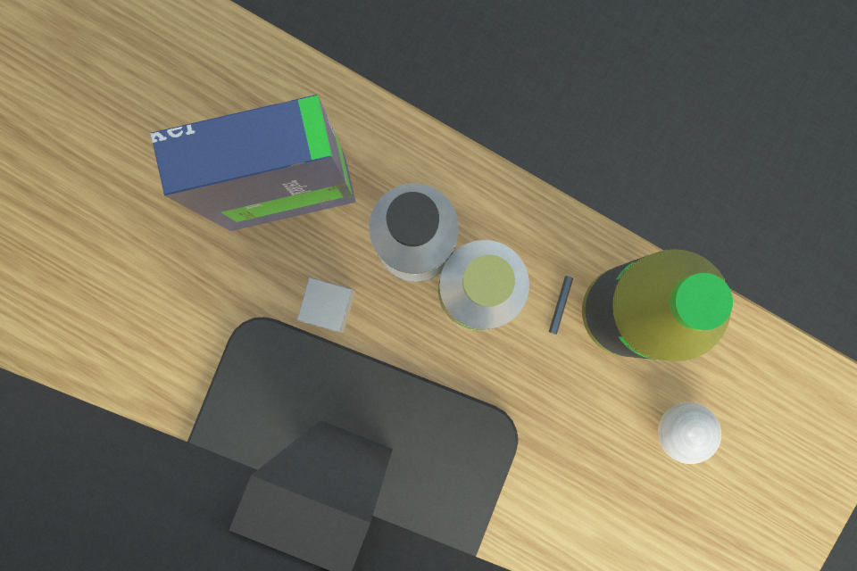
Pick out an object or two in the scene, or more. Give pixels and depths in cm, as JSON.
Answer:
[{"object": "bottle", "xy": [413, 231], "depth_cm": 54.0}]

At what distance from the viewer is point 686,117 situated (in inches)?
52.46

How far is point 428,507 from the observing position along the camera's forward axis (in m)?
0.677

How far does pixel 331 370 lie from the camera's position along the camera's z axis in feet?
2.238

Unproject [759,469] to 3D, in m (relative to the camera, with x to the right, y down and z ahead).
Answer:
(0.237, 0.132, 0.689)

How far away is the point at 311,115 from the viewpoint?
1.712 ft

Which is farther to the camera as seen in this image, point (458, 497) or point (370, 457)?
point (458, 497)

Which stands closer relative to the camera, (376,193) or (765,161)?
(376,193)

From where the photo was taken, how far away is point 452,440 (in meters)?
0.680

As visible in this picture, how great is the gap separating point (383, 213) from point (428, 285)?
0.135 meters

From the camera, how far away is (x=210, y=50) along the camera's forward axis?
704 millimetres

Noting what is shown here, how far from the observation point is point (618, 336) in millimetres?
591

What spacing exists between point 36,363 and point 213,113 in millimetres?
221

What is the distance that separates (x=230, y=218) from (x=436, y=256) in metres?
0.153

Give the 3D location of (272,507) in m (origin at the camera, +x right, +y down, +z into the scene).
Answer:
(-0.066, 0.095, 0.410)

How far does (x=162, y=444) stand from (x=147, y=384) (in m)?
0.170

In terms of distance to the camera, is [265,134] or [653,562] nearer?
[265,134]

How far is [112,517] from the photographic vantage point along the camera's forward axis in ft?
1.217
